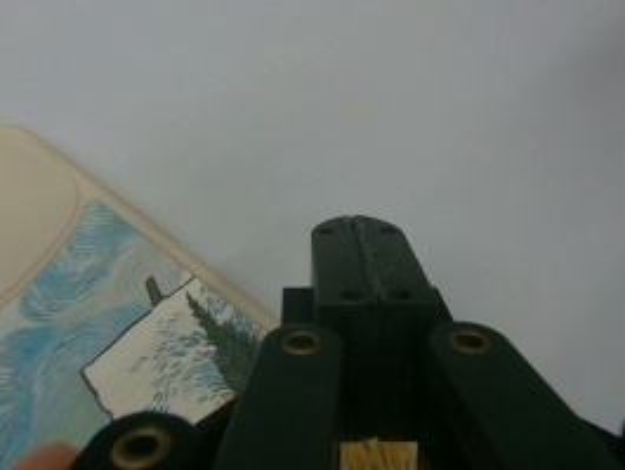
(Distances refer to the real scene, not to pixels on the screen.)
A straight line from point x=536, y=312 to point x=350, y=145 would be 8.2 cm long.
A straight line from point x=149, y=388 to point x=227, y=209 would be 6.0 cm long.
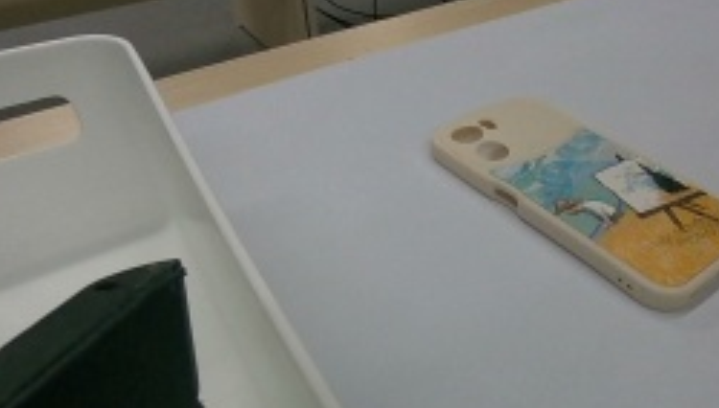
A straight line from point x=616, y=15 to point x=99, y=145 would be 42.2 cm long.
A straight line from point x=314, y=214 to point x=199, y=280 would be 7.1 cm long.
